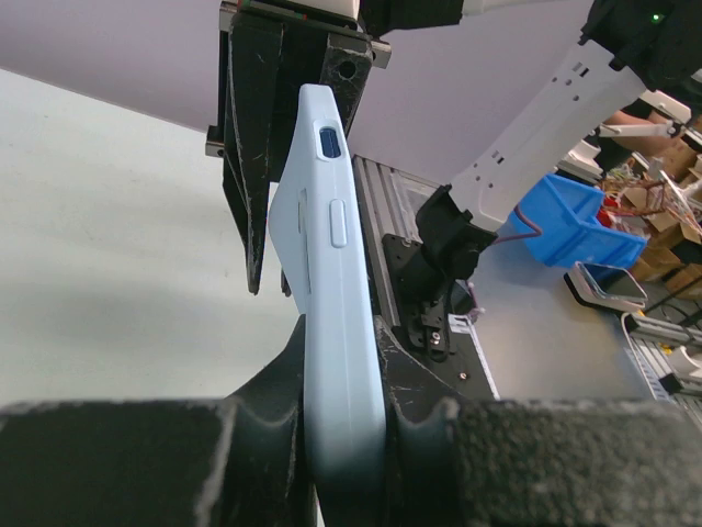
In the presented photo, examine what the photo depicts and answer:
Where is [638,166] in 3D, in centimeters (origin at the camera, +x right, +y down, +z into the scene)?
(256.6, -90.7, 383.4)

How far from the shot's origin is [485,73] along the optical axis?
70.1 centimetres

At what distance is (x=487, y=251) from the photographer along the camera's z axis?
0.766 m

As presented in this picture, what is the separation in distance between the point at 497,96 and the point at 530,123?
0.352 m

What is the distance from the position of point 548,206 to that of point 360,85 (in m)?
0.697

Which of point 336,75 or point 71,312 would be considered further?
point 71,312

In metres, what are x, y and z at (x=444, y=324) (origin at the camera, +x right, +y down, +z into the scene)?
(0.116, 0.074, 0.555)

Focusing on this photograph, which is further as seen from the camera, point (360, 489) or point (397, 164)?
point (397, 164)

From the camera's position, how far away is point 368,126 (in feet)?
2.477

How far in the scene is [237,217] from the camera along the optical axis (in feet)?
0.803

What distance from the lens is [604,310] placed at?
0.808 metres

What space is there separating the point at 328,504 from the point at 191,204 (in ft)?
1.647

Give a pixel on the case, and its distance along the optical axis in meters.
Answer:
[329, 253], 0.106 meters

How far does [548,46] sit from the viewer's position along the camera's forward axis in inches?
26.64

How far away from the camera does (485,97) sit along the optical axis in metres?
0.731

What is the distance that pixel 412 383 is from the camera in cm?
8.5

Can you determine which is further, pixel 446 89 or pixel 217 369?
pixel 446 89

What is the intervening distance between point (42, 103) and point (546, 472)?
682 millimetres
